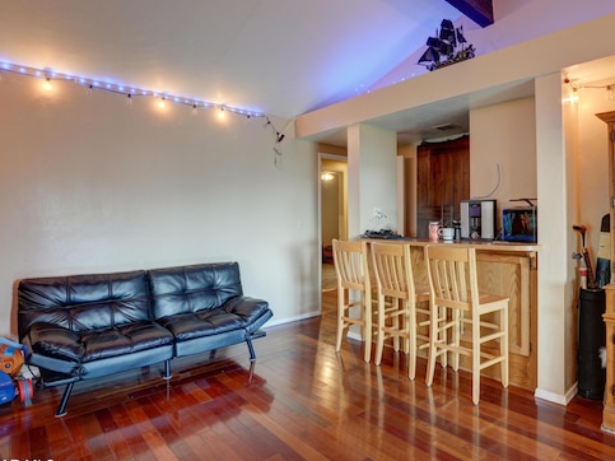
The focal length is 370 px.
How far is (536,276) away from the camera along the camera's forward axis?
2744 mm

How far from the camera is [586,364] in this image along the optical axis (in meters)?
2.56

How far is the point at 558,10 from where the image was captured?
296 centimetres

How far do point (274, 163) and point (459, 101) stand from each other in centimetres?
241

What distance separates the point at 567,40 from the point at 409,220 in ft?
11.0

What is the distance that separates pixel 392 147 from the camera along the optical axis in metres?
4.54

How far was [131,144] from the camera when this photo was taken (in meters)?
3.87

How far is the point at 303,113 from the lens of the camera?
4.85m

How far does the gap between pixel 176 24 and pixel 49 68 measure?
1222 millimetres

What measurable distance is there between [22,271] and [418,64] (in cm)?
413

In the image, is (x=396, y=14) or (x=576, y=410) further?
(x=396, y=14)

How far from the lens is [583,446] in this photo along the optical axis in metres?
2.05

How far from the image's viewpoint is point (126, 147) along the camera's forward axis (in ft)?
12.6

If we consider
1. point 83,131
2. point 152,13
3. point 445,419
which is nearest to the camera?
point 445,419

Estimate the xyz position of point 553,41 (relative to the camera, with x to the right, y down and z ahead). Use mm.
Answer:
(1749, -1344, 2471)

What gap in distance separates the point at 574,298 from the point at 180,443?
291 cm

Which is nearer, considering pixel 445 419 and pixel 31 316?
pixel 445 419

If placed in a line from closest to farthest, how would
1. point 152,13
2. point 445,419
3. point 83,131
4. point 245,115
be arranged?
point 445,419 < point 152,13 < point 83,131 < point 245,115

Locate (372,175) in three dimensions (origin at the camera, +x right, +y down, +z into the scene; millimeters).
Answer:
(773, -652, 4295)

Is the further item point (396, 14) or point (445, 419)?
point (396, 14)

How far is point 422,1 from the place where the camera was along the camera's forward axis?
339 cm

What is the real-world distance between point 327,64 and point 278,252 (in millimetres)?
2368

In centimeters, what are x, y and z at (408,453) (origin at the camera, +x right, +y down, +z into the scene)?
(57, 124, 207)
